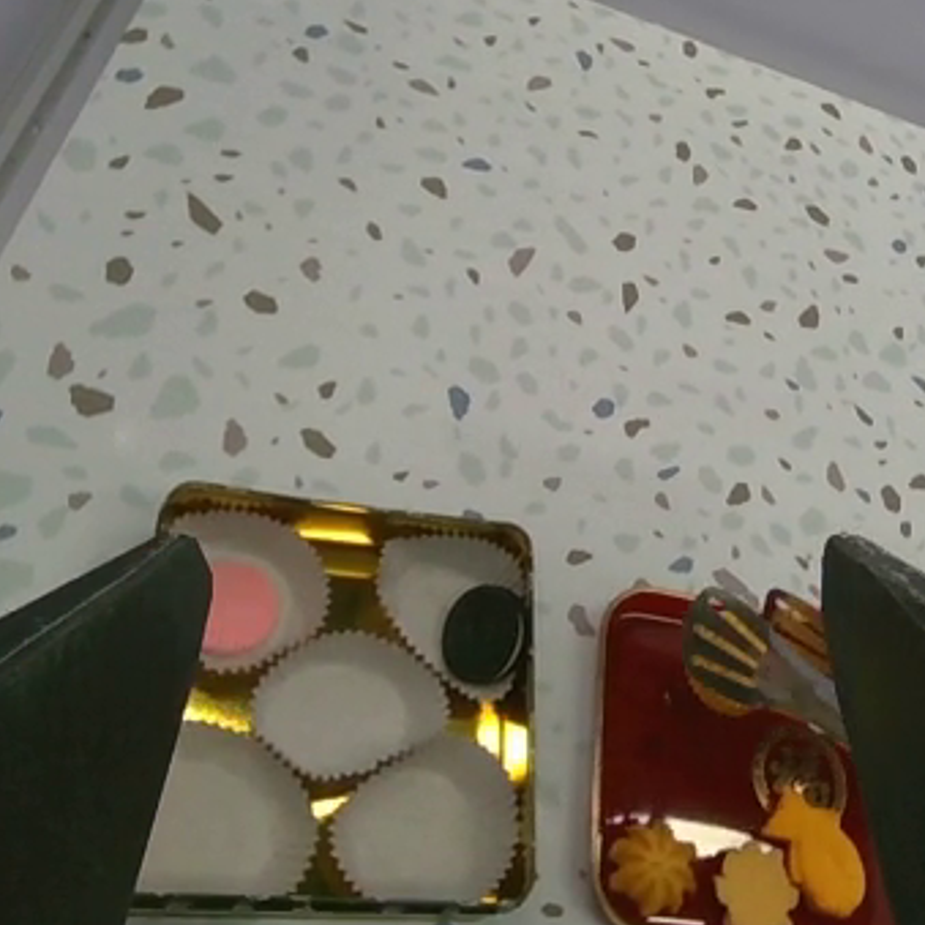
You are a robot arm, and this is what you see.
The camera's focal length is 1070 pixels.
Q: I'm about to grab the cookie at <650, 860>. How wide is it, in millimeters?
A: 43mm
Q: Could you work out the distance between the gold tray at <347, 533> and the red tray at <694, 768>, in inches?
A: 8.2in
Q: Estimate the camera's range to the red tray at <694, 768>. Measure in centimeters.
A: 53.2cm
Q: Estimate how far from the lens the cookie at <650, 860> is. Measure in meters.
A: 0.494m
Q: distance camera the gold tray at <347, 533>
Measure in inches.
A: 20.0in
